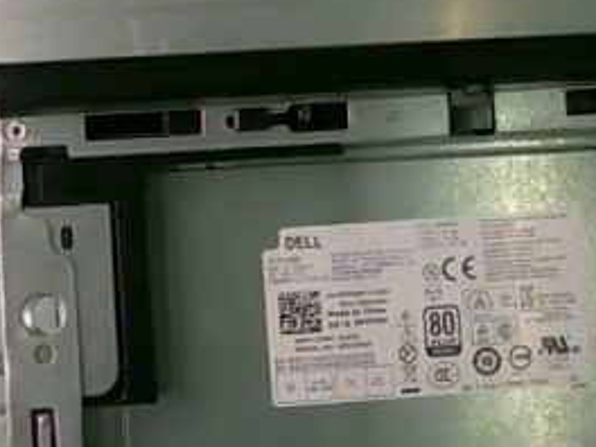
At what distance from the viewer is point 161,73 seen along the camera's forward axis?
7.85 inches

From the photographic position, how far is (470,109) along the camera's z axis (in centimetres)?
21.7

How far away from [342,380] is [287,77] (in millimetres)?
73

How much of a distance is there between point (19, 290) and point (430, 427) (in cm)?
10.3

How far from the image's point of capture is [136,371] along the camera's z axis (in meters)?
0.20

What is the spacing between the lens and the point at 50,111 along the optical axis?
0.20 metres

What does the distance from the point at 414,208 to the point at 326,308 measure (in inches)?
1.25

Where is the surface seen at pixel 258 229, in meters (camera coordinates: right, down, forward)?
(-0.010, 0.001, 0.216)

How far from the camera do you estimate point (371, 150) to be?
0.22m

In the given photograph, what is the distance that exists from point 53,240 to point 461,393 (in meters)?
0.10

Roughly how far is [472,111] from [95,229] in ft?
0.30

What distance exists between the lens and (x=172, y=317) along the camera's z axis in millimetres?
211

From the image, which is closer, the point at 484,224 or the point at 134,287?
the point at 134,287

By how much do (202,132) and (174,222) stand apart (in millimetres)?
23

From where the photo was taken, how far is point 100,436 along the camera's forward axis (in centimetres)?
20.7

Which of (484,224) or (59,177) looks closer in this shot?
(59,177)

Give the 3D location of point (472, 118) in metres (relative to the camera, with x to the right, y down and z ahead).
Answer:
(0.039, -0.024, 0.217)

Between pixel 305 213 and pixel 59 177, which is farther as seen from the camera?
pixel 305 213

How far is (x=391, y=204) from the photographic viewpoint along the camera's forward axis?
8.74 inches

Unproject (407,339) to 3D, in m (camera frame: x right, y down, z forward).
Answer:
(0.025, 0.028, 0.223)

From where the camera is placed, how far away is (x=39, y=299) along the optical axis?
19.3 cm
